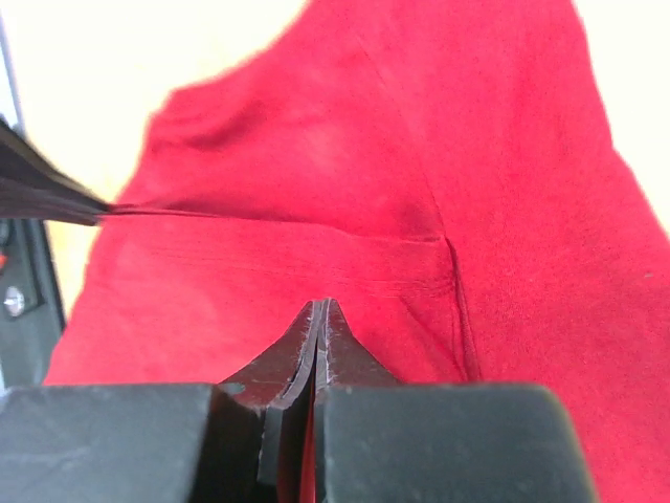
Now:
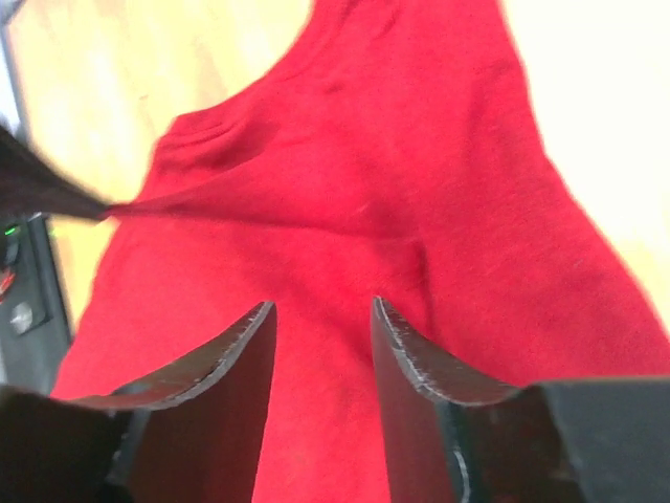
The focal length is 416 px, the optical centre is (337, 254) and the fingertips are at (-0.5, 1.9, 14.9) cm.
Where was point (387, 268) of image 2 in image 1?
[411, 271]
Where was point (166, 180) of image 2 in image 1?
[161, 164]
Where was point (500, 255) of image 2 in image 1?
[548, 259]
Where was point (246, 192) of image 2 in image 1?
[248, 179]
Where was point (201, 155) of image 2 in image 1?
[199, 135]
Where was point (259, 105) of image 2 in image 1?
[262, 76]
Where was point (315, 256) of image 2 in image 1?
[327, 255]
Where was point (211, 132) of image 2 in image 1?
[210, 108]
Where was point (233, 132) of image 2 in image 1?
[234, 108]
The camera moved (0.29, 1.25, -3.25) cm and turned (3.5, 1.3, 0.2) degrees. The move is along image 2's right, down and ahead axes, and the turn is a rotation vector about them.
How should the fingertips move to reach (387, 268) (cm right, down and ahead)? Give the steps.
Same point in image 1: (411, 271)
Lens distortion: small
Corrected for the turn = (411, 271) rotated by (-3.5, -1.3, -0.2) degrees = (402, 296)
Parallax in y = 296 − 268 = 28 px
Pixels from centre = 296 − 254 = 42 px
Depth = (focal length × move down − pixels from centre × move ahead) ÷ parallax = (416 × 1.25 − 42 × (-3.25)) ÷ 28 = (520 − (-136.5)) ÷ 28 = 656.5 ÷ 28 = 23.4 cm
Right of the camera = (x − centre x) × depth ÷ focal length = (387 − 337) × 23.4 ÷ 416 = 2.8 cm
Down from the camera = (y − centre y) × depth ÷ focal length = (268 − 254) × 23.4 ÷ 416 = 0.8 cm
Offset = (right, down, depth) − fingertips = (2.8, 0.8, 23.4) − (-0.5, 1.9, 14.9) = (3.3, -1.1, 8.5) cm
Between the fingers? no
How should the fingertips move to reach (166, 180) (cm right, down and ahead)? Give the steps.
Same point in image 1: (161, 164)
Lens distortion: small, but the parallax is too slight for a reliable depth
Depth by eye ≈ 31.4 cm
Right of the camera = (x − centre x) × depth ÷ focal length = (166 − 337) × 31.4 ÷ 416 = -12.9 cm
Down from the camera = (y − centre y) × depth ÷ focal length = (180 − 254) × 31.4 ÷ 416 = -5.6 cm
Offset = (right, down, depth) − fingertips = (-12.9, -5.6, 31.4) − (-0.5, 1.9, 14.9) = (-12.4, -7.5, 16.5) cm
Between the fingers? no
